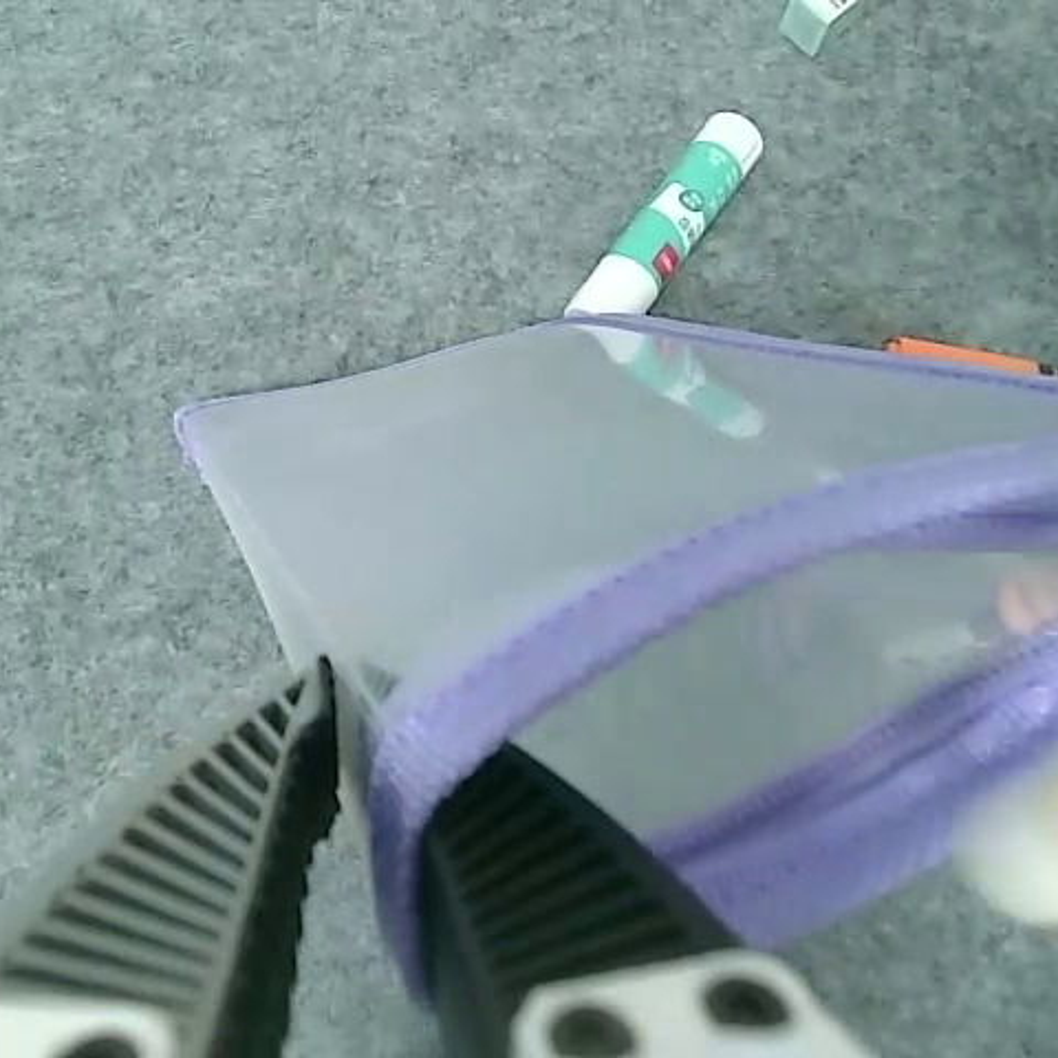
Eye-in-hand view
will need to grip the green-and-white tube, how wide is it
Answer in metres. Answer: The green-and-white tube: about 0.018 metres.
